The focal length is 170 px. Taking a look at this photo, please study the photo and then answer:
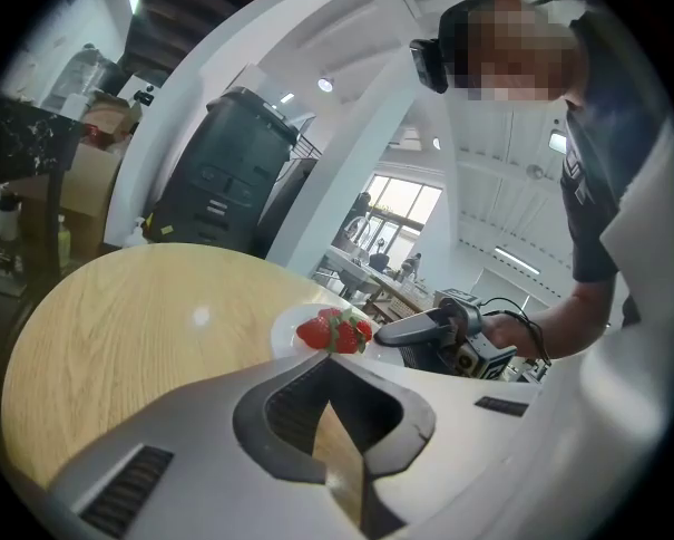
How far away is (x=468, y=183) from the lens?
221.1 centimetres

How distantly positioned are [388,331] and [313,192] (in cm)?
80.1

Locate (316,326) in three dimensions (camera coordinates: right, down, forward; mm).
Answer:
(-20, 56, 163)

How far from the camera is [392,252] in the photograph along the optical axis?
18.014ft

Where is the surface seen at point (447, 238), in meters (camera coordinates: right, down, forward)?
(3.396, -0.962, 4.644)

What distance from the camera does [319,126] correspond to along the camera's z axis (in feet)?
16.217

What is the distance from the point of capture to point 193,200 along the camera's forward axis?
631mm

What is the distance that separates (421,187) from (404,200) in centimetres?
71.5

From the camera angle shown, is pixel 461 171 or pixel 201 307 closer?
pixel 201 307

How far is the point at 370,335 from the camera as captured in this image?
0.609ft

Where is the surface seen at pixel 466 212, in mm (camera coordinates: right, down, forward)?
(2782, -1215, 3027)

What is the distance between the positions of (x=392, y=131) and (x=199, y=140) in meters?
1.041

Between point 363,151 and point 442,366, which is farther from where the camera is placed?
point 363,151

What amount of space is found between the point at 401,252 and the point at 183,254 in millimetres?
5656

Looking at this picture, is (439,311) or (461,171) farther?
(461,171)

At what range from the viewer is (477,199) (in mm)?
2405

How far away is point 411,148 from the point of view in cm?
473.9

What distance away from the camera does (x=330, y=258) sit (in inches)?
37.52

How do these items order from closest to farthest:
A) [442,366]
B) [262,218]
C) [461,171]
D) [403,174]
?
[442,366]
[262,218]
[461,171]
[403,174]

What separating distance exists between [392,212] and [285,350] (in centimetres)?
618.8

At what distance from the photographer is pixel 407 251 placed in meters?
5.228

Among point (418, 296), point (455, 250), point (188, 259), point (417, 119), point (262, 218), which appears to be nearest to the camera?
point (188, 259)

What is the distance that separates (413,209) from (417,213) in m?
0.211
